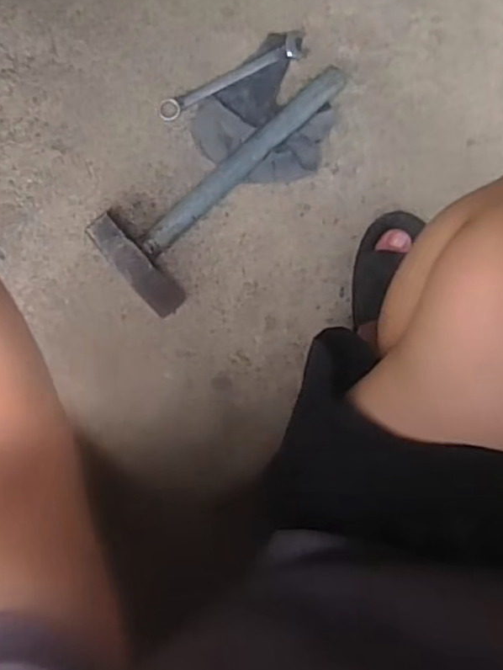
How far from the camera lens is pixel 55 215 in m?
0.594

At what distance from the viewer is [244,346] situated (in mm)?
655

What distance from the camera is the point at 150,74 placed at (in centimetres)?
60.5

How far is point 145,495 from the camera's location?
635mm

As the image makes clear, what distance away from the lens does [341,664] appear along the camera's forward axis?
26.4 centimetres

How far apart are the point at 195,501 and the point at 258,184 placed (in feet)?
1.065

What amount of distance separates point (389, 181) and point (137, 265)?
28.6cm

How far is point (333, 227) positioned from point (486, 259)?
0.378 metres

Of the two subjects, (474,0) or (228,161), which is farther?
(474,0)

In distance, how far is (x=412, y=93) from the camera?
2.208ft

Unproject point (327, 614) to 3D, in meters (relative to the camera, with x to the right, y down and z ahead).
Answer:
(0.031, 0.122, 0.307)

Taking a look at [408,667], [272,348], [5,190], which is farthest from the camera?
[272,348]

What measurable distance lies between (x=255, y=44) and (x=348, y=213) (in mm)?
202

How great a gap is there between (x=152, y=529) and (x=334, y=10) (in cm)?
56.2

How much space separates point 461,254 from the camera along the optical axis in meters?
0.317

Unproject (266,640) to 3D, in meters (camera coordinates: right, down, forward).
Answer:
(0.004, 0.129, 0.292)

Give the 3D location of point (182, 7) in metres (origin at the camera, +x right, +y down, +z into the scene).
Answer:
(-0.070, -0.339, 0.607)

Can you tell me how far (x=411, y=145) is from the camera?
0.679 metres

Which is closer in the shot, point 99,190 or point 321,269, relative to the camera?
point 99,190

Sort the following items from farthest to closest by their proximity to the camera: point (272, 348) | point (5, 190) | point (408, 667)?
point (272, 348) > point (5, 190) > point (408, 667)

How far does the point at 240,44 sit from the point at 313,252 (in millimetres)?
230

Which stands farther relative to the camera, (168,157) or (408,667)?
(168,157)

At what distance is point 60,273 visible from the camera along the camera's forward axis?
1.982ft
